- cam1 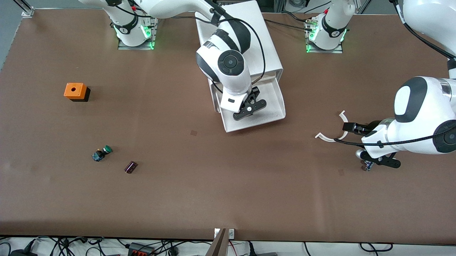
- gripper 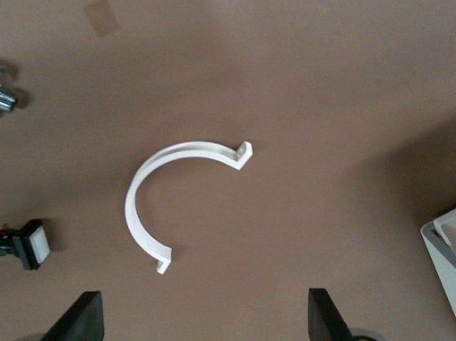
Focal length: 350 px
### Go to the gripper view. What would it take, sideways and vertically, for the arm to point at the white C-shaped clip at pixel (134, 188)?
The planar move that aligns the end effector with the white C-shaped clip at pixel (134, 188) is 9.7cm to the left and 1.6cm up.

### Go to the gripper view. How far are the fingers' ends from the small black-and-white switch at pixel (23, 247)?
The small black-and-white switch at pixel (23, 247) is located 31.2cm from the end effector's fingertips.

